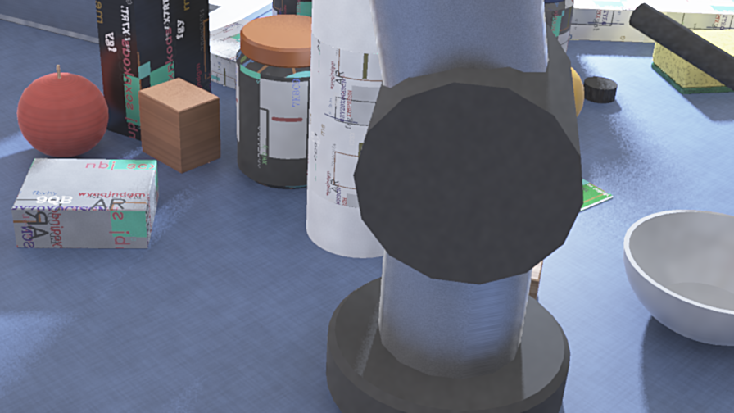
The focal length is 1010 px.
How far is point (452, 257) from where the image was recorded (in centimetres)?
47.7

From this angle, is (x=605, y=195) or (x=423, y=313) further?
(x=605, y=195)

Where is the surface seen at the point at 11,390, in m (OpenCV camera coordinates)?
(-0.198, 0.102, 0.560)

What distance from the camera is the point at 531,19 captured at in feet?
1.483

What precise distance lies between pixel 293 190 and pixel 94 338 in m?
0.218

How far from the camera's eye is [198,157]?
31.00 inches

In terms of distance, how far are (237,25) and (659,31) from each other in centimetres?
40.7

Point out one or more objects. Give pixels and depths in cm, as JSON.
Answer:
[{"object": "cap", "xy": [600, 89], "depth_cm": 93.2}, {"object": "jar", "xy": [274, 100], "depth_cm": 72.6}, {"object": "block", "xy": [180, 124], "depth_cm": 76.0}, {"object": "box", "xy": [87, 204], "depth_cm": 67.4}]

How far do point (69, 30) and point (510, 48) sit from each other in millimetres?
670

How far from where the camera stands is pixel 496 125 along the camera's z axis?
1.443 ft

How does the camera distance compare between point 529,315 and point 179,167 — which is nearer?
point 529,315

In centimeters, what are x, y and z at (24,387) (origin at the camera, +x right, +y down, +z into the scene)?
(-19.1, 10.1, 56.2)

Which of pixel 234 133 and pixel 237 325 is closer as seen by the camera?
pixel 237 325

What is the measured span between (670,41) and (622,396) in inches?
12.74

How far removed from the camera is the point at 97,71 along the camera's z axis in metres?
0.940

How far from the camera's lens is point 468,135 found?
1.457ft

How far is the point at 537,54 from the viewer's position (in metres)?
0.462

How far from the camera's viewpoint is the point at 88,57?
96.7cm
